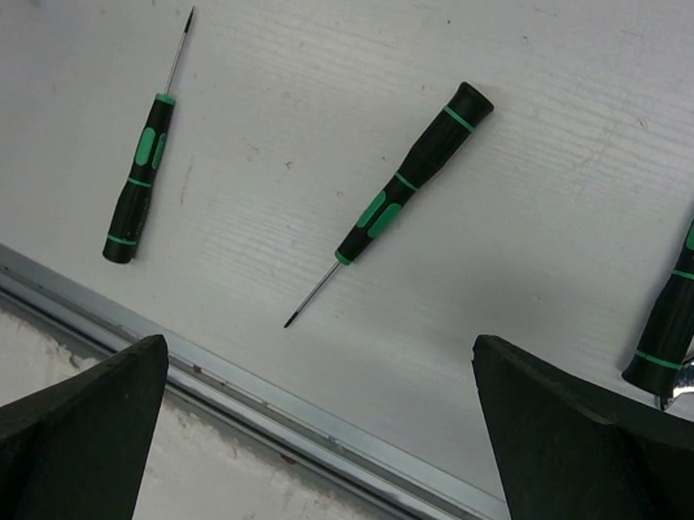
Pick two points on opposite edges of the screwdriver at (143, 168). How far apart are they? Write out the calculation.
True span ~ 14.6 cm
Edges: (115, 262), (192, 8)
Apparent span = sqrt((192 - 115)**2 + (262 - 8)**2) = 265 px
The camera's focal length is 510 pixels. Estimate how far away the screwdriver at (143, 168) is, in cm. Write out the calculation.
Distance = focal length * true span / apparent span = 510 * 14.6 / 265 = 28.1 cm
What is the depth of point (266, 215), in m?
0.27
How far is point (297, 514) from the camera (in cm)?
27.1
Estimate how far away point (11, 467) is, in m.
0.08
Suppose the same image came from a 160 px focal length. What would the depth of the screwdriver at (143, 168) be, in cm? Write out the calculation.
Distance = focal length * true span / apparent span = 160 * 14.6 / 265 = 8.8 cm
